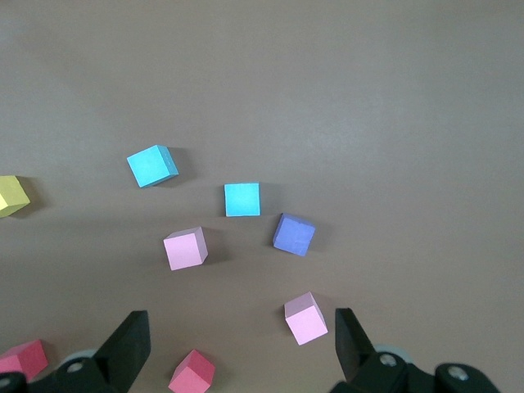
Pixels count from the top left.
Reading across the image the way English is read, which one comes earlier, the pale pink block @ (x=304, y=318) or the light-blue cube @ (x=151, y=164)?
the light-blue cube
In image terms, which way, left or right, should the gripper shift to go from the light-blue cube @ (x=151, y=164) over to the pale pink block @ (x=304, y=318)?
right
